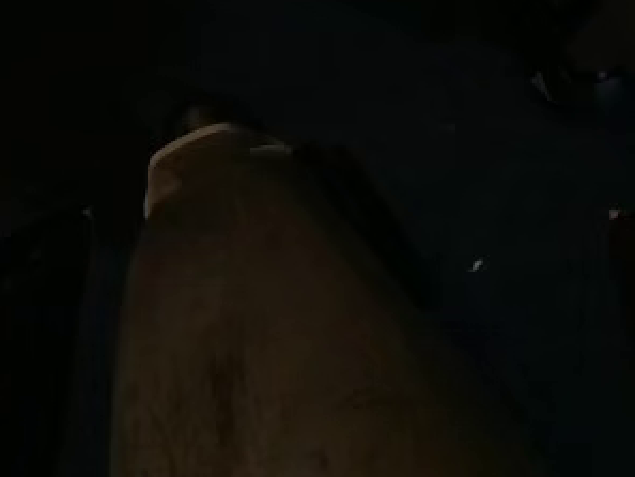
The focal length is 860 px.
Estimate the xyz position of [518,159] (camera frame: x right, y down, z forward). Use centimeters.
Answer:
(15.8, -6.3, 68.0)

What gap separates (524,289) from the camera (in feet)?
2.321

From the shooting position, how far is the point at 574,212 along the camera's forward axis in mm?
696

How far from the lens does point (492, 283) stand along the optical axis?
70.2cm

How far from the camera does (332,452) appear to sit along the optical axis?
12.3cm

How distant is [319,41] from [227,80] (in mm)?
75

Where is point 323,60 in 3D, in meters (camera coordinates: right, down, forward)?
(0.005, -0.135, 0.641)

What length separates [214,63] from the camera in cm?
62.7

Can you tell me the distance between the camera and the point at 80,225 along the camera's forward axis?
0.106 metres

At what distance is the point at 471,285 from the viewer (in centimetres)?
70.0

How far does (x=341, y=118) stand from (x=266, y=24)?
0.301ft

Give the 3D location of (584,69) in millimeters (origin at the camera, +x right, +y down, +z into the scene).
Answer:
(193, -122, 614)

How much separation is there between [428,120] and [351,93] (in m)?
0.065

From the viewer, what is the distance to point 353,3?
63.7cm

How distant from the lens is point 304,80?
25.27 inches
